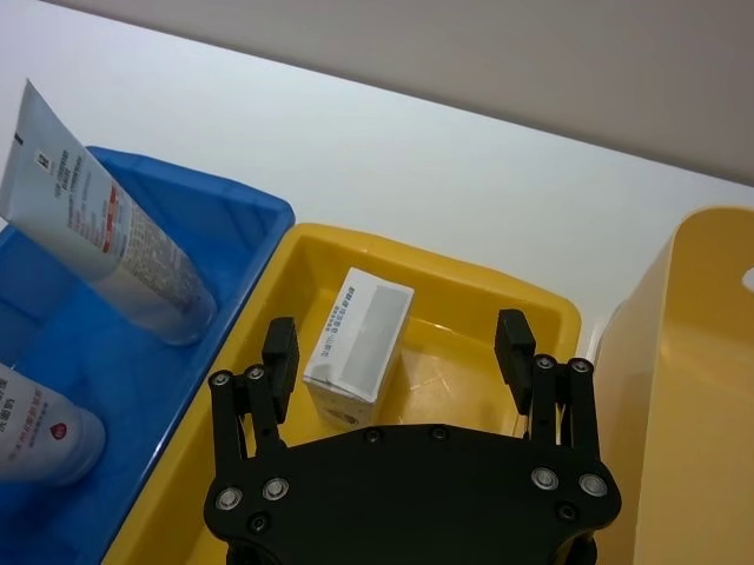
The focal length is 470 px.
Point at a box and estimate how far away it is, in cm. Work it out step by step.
Location: (346, 373)
Edges: (321, 337), (392, 363)
Apparent size = √((392 − 321)² + (363 − 337)²) = 76 px
Real size ≈ 3.3 cm
Distance = focal length × real size ÷ apparent size = 470 × 3.3 ÷ 76 = 20.4 cm
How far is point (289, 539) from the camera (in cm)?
10.0
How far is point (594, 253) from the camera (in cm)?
34.0
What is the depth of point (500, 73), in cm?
37.5
